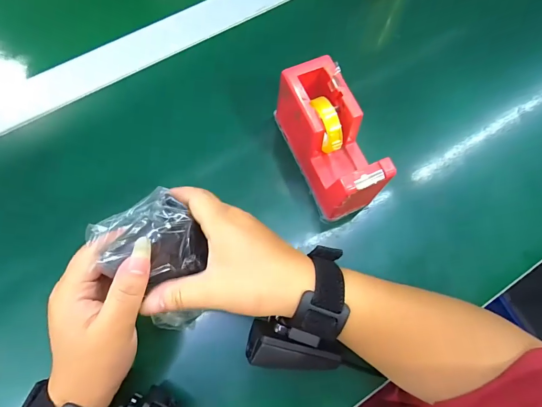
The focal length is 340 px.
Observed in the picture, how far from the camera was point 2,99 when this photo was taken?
0.360 meters

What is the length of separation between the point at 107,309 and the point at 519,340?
0.286 m

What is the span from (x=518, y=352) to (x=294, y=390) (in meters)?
0.187

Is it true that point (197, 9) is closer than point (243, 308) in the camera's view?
No

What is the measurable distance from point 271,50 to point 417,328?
335 millimetres

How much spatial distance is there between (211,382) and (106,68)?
343mm

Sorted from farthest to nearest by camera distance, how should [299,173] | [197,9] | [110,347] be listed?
[197,9], [299,173], [110,347]

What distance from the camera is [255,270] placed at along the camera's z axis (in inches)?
8.99

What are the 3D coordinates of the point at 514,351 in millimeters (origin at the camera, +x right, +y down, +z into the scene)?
(171, 104, 241)

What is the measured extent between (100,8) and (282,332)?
566 mm

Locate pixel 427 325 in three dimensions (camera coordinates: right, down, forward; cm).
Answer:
(11.9, 9.2, 26.0)

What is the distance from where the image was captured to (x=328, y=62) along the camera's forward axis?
299 mm

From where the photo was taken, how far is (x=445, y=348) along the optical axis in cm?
25.3

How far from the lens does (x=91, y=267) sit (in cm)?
22.6

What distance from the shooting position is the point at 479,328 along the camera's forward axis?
25.7cm

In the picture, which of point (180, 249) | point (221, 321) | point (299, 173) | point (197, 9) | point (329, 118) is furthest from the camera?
point (197, 9)

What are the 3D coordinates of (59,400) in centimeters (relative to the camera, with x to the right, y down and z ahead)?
(-13.4, 12.4, 21.6)

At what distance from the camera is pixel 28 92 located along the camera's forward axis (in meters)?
0.366

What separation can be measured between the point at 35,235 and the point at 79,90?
0.163m

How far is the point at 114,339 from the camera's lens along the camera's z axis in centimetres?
21.4

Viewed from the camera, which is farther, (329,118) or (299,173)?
(299,173)

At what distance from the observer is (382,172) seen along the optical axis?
0.274 metres
